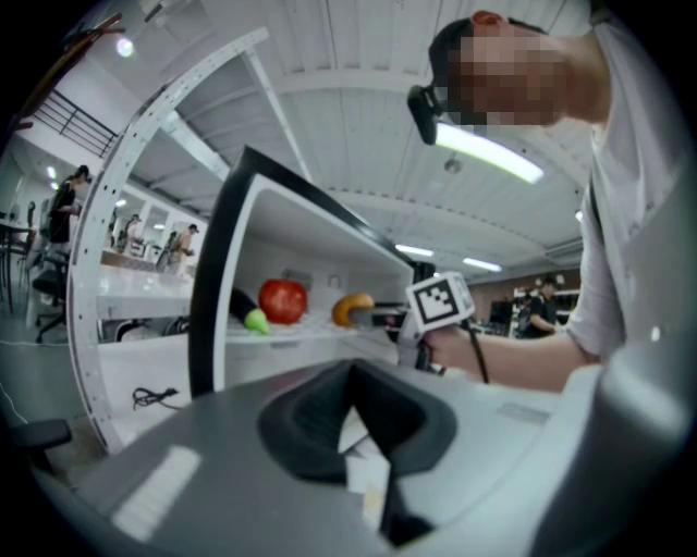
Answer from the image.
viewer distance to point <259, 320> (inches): 7.2
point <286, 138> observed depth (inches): 25.0
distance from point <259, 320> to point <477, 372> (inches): 12.9
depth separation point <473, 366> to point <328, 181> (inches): 89.5
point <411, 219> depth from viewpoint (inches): 121.8
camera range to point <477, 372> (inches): 7.9
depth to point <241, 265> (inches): 11.4
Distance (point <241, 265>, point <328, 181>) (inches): 106.8
